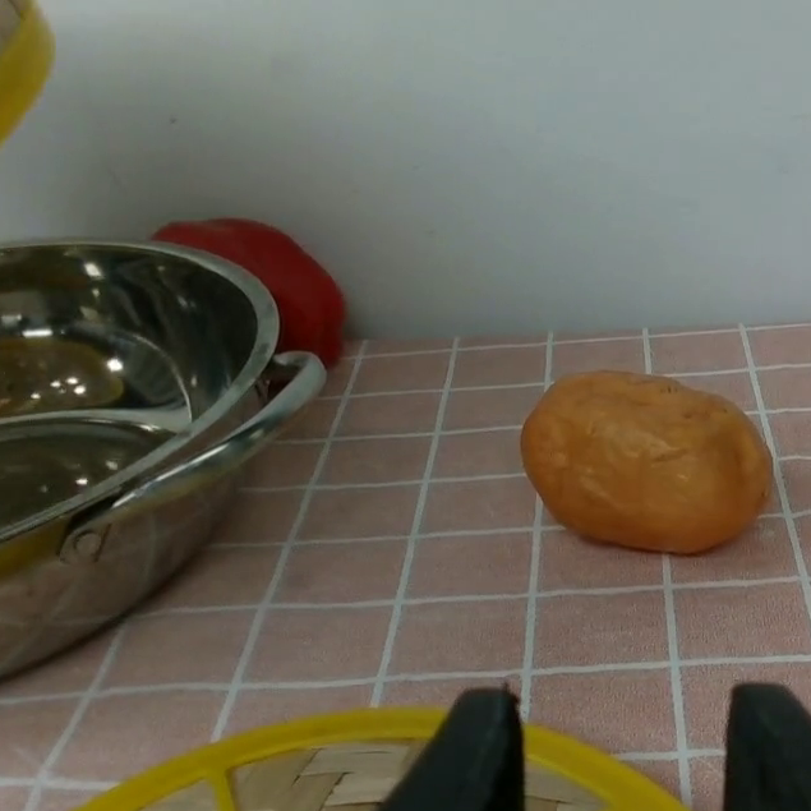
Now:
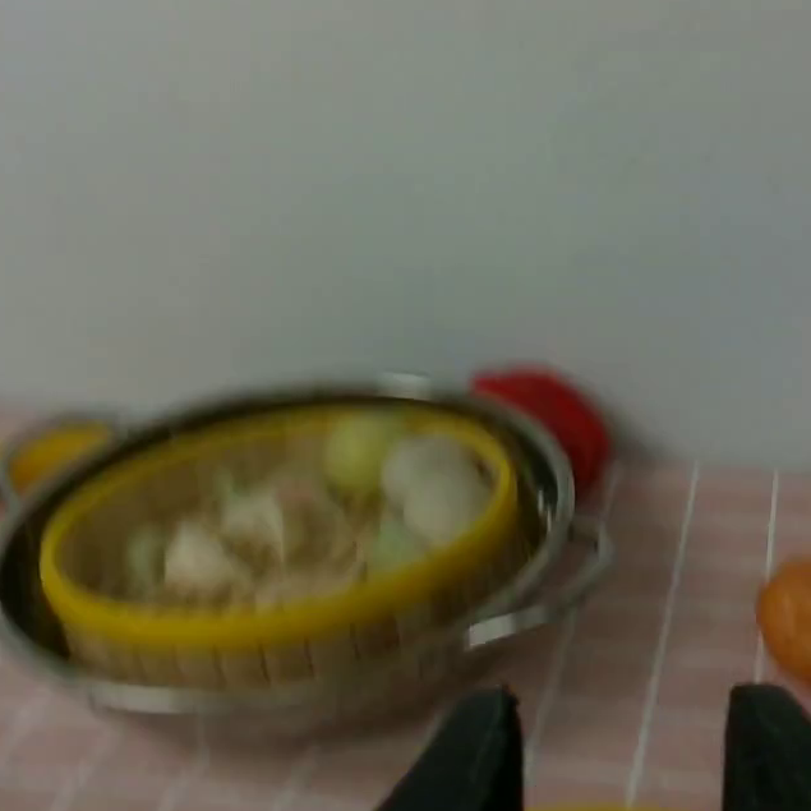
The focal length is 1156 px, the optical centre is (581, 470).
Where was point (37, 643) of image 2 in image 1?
out of view
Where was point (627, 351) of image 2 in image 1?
[349, 194]
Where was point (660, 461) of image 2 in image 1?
[411, 336]
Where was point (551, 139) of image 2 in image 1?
out of view
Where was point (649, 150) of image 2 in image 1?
out of view
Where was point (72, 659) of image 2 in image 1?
out of view
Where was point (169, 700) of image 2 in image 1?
out of view
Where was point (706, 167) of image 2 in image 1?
out of view
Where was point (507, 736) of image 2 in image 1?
on the gripper
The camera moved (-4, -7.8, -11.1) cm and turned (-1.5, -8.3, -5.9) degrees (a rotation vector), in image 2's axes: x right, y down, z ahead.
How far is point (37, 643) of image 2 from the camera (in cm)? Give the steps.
In image 1: out of view, so can't triangulate
Depth by eye ≈ 46.2 cm
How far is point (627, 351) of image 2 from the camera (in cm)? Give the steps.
In image 1: (349, 194)
Lens distortion: small
With the camera's turn undone = (349, 194) rotated by (1.5, 8.3, 5.9) degrees = (549, 153)
Shift in y = 153 - 351 = -198 px
Pixels from centre = 153 - 470 = -317 px
Depth = (focal length * move down - pixels from centre * move ahead) / shift = (1156 * (-7.8) - (-317) * (-11.1)) / (-198) = (-9016.8 - 3518.7) / (-198) = -12535.5 / (-198) = 63.3 cm
